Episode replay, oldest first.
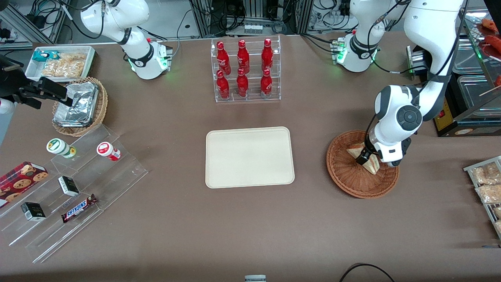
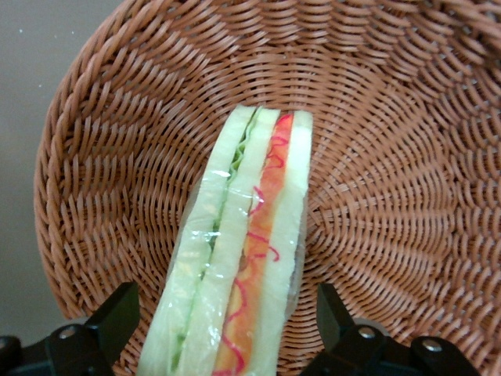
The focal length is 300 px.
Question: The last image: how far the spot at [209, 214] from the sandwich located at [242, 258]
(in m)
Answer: 0.025

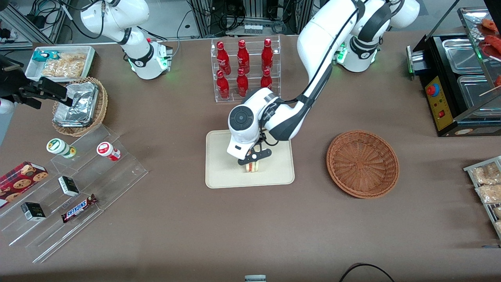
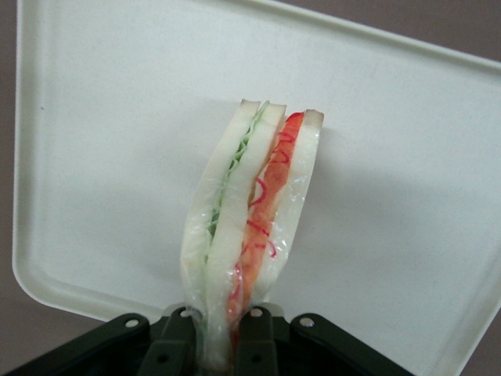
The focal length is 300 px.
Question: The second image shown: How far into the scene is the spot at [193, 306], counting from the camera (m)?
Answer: 0.114

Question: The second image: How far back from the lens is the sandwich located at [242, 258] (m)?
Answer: 0.126

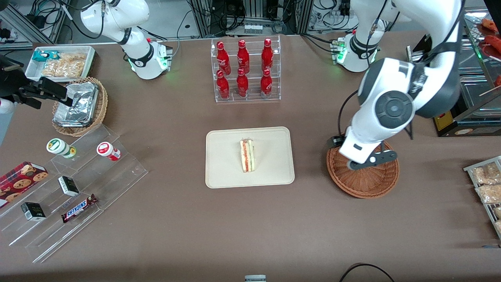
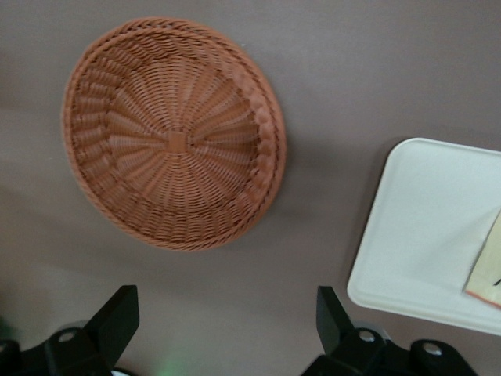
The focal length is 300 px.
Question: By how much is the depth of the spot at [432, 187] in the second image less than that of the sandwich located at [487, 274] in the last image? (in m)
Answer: 0.243

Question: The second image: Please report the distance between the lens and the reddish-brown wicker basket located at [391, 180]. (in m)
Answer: 0.191

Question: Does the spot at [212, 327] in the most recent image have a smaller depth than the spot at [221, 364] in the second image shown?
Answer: nope

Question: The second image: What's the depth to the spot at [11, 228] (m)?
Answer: 0.233

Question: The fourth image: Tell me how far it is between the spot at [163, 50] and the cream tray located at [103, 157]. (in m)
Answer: 0.090

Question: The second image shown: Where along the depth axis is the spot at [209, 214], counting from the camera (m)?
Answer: 0.135

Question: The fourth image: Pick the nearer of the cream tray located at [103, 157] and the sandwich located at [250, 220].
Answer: sandwich

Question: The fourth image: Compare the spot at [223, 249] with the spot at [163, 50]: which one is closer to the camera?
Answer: spot at [223, 249]

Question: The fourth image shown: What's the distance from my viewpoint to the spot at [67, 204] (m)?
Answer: 0.242

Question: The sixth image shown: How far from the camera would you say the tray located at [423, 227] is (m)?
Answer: 0.425

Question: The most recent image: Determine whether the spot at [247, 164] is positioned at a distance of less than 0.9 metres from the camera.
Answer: yep

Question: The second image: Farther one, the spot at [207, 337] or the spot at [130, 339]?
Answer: spot at [130, 339]

